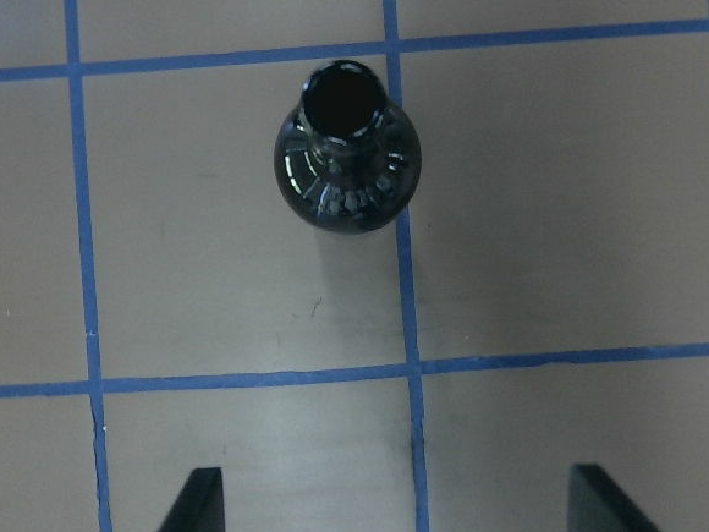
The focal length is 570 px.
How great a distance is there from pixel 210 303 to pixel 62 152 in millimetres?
160

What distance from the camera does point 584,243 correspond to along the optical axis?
0.423 m

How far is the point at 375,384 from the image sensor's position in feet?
1.396

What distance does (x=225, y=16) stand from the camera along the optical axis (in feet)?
1.392

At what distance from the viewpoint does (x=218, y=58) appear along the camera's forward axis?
1.394 feet

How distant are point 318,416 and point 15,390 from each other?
0.763 ft

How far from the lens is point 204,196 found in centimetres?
42.6

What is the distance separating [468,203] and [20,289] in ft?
1.136

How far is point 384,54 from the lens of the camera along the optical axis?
42.3 cm

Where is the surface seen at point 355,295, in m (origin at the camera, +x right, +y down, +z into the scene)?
(0.000, 0.022, 0.425)

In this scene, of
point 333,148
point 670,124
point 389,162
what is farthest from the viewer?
point 670,124

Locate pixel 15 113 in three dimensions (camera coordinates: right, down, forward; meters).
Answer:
(-0.257, -0.116, 0.427)

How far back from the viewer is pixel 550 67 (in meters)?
0.422

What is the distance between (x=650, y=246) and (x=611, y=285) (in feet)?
0.135

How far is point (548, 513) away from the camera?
0.426 m

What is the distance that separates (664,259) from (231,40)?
1.189ft

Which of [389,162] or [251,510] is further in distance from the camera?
[251,510]

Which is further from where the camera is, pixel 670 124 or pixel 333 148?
pixel 670 124

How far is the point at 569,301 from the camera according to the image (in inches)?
16.69

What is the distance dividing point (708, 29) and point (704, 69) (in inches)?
1.15

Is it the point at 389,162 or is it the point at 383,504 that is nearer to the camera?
the point at 389,162

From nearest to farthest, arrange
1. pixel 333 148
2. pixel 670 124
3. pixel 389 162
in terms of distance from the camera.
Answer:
pixel 333 148, pixel 389 162, pixel 670 124

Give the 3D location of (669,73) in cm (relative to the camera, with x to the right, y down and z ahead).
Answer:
(23.3, -14.2, 42.1)
